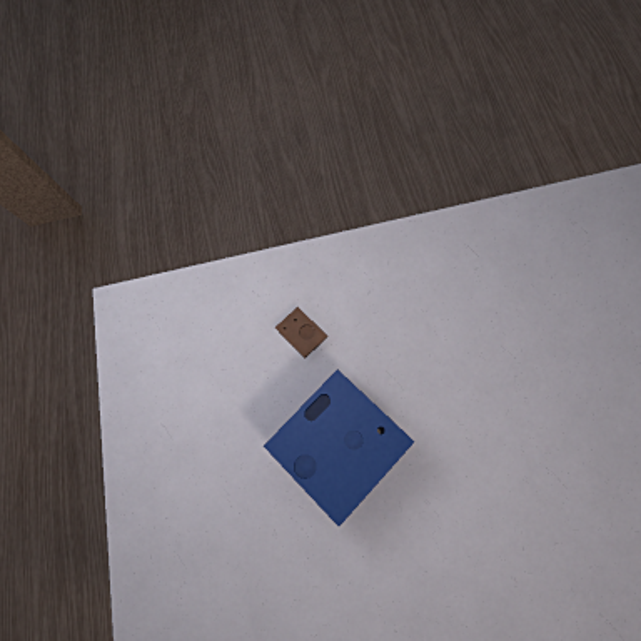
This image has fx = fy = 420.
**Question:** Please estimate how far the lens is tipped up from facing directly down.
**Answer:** 17 deg.

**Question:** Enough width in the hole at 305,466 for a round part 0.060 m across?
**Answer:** No.

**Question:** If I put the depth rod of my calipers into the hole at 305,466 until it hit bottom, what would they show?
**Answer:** 0.009 m.

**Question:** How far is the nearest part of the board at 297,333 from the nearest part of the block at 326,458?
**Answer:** 0.055 m.

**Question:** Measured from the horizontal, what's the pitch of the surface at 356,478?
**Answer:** 0 deg.

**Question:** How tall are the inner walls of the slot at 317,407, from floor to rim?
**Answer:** 0.020 m.

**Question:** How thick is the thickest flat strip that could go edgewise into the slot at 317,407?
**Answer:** 0.019 m.

